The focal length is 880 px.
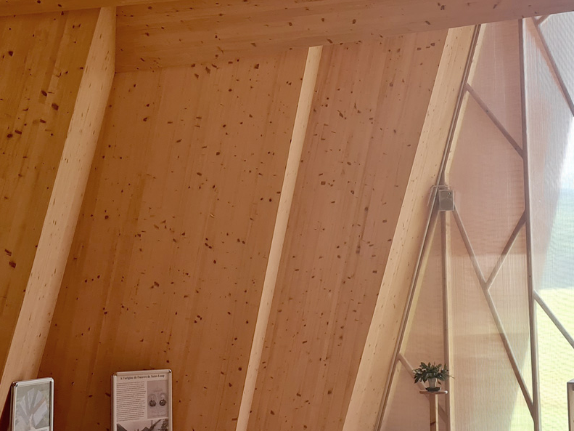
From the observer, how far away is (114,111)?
7.51 metres

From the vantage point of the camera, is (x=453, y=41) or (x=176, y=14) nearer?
(x=176, y=14)

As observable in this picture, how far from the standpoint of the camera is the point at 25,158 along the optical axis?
20.1ft

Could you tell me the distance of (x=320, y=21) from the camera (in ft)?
21.4

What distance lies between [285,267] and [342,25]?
295 cm

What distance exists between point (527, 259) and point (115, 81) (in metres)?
5.16

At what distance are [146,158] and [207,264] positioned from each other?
3.40 ft

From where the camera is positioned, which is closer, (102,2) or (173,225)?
(102,2)

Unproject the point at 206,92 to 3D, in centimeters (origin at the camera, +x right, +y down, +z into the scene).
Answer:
(-66, -101, 726)

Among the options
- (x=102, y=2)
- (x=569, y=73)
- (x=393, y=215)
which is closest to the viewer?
(x=102, y=2)

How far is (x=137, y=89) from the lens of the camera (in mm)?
7402

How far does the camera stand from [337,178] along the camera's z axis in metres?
8.35

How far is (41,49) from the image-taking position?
20.0ft

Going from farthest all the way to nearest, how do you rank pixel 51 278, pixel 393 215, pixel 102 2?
1. pixel 393 215
2. pixel 51 278
3. pixel 102 2

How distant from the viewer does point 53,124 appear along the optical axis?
239 inches

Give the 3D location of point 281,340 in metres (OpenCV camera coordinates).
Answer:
(-0.05, 1.25, 8.90)

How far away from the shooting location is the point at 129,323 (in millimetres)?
8027

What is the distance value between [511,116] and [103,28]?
18.1 ft

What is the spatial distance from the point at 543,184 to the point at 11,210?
618 cm

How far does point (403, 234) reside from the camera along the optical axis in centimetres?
915

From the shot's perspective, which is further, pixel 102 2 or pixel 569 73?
pixel 569 73

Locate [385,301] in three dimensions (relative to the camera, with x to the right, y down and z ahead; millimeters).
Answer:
(1036, 892, 9258)

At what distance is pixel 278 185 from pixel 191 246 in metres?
0.99
